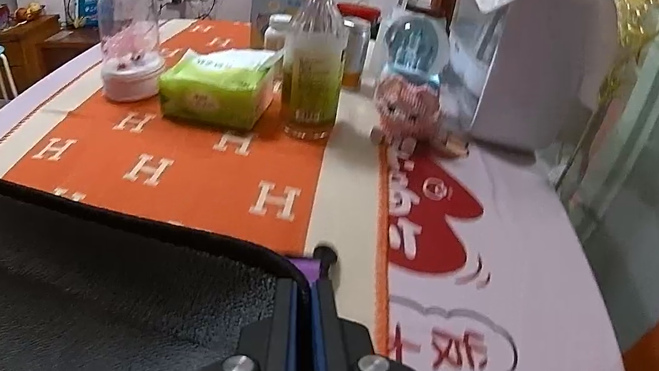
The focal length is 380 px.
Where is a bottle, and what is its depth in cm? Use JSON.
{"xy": [316, 40], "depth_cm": 40.6}
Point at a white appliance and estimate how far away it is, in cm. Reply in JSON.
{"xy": [535, 42], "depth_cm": 40.3}
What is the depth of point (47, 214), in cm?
16.2
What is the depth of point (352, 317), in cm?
28.8
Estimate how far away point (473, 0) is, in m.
0.51
